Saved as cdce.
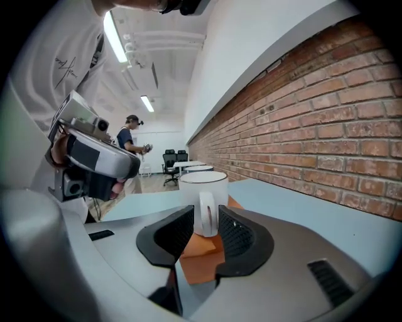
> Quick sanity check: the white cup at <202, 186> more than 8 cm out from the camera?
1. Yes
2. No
1. Yes
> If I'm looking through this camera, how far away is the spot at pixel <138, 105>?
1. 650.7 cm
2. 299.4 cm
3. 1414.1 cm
2. 299.4 cm
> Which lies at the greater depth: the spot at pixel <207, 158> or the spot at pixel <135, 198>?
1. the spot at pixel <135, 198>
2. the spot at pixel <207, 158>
2. the spot at pixel <207, 158>
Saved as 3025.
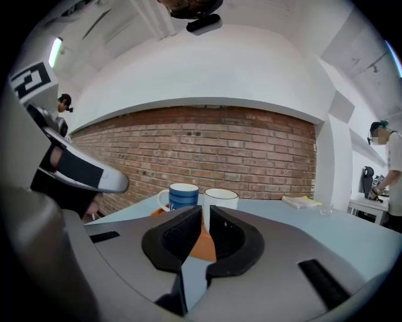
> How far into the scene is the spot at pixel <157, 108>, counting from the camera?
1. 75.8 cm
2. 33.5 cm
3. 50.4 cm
1. 75.8 cm
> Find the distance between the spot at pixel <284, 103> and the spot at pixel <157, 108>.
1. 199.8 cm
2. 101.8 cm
2. 101.8 cm
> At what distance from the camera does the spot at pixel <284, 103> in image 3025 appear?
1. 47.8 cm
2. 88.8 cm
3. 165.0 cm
1. 47.8 cm
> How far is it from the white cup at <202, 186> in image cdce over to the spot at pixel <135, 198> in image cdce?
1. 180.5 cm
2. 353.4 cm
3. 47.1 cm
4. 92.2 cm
3. 47.1 cm
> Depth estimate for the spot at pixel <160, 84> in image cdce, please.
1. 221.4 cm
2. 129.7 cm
1. 221.4 cm
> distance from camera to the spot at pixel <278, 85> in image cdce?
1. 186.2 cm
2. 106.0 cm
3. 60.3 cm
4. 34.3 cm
4. 34.3 cm
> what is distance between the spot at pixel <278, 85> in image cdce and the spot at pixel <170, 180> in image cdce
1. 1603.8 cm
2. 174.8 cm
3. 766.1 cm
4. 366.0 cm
4. 366.0 cm
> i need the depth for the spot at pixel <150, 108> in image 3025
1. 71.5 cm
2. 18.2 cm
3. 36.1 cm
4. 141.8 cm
1. 71.5 cm
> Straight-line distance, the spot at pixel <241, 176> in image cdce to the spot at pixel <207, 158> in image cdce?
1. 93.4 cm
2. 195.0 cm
1. 93.4 cm
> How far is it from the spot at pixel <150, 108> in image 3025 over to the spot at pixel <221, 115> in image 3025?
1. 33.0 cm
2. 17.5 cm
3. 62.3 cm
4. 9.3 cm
3. 62.3 cm
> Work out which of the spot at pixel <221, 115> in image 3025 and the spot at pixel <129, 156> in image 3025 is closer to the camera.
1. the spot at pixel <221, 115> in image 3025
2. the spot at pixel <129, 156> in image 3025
1. the spot at pixel <221, 115> in image 3025
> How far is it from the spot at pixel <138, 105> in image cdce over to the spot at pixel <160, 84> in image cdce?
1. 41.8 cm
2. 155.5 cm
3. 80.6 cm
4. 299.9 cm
2. 155.5 cm
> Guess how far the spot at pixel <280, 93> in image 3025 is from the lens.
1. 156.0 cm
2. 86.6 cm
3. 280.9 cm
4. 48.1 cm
4. 48.1 cm
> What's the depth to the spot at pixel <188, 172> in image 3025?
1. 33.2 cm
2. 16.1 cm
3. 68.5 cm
3. 68.5 cm
